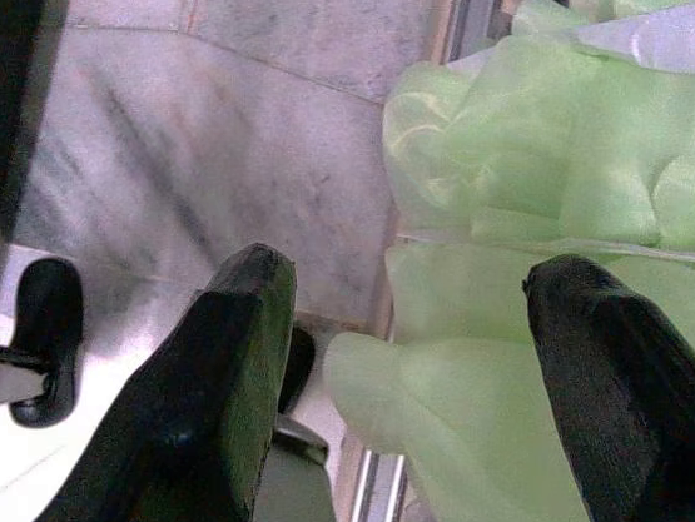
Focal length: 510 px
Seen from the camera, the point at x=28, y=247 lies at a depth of 0.63 m.
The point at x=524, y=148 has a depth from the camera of 0.30 m.
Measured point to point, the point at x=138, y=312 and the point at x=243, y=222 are 0.17 m apart.
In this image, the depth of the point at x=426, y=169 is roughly 0.42 m.
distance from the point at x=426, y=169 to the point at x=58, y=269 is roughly 0.48 m
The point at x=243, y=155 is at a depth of 0.65 m.
